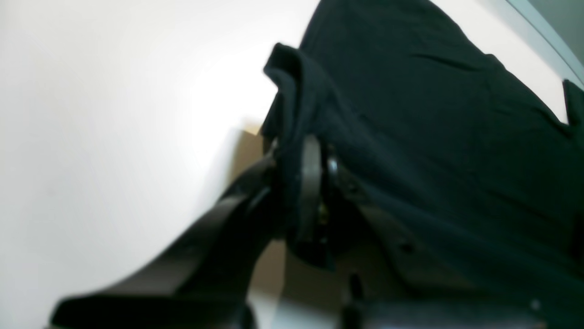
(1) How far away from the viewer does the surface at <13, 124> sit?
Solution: About 16.1 cm
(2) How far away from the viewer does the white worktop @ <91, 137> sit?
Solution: About 17.4 cm
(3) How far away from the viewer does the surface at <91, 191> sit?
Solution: About 16.7 cm
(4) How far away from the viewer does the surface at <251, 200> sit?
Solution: About 8.2 cm
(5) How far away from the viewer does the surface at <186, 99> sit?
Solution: About 20.3 cm
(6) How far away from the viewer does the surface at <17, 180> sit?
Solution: About 15.5 cm
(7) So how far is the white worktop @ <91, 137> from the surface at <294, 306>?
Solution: About 19.4 cm
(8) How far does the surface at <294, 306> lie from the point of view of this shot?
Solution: About 18.9 cm
